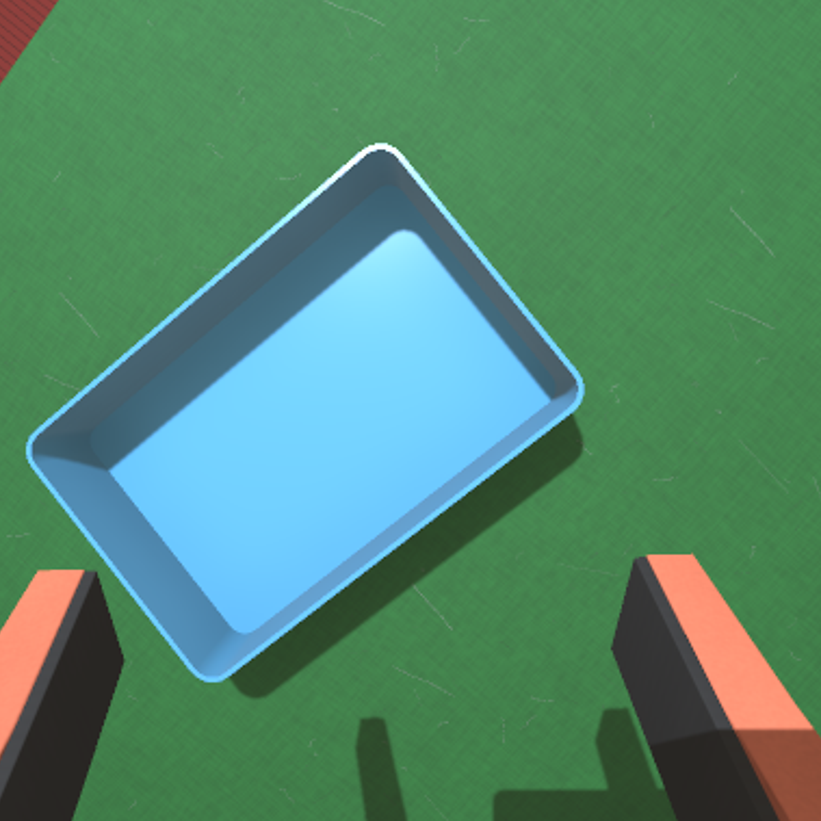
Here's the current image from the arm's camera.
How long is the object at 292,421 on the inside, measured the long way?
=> around 19.9 cm
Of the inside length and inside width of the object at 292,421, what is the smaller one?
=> around 12.9 cm
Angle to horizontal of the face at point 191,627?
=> around 90°
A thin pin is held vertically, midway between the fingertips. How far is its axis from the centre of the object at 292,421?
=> around 5.2 cm
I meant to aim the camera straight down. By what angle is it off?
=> around 3°
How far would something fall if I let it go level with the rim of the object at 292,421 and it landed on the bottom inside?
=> around 5.1 cm
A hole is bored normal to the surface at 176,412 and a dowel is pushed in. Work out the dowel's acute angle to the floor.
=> around 90°
